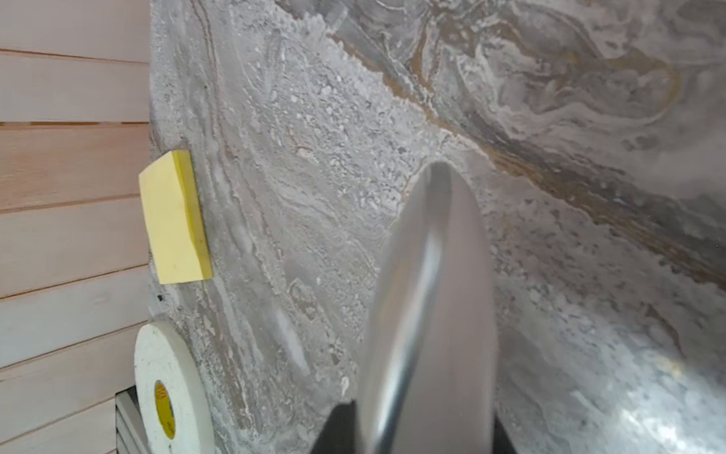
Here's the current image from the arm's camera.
Input: Report the depth value at the point at (314, 333).
[A] 3.8 inches [B] 8.1 inches
Output: B
Input: Tell me which of the point at (175, 67) and the point at (112, 168) is more distant from the lens.
[A] the point at (175, 67) [B] the point at (112, 168)
Output: B
Input: How far is the point at (366, 266) from me, looking through this camera?
[A] 2.1 inches [B] 3.8 inches [C] 6.8 inches
Output: C
Input: What's the range from the camera to the point at (39, 295)?
[A] 15.6 inches [B] 7.2 inches
Output: A
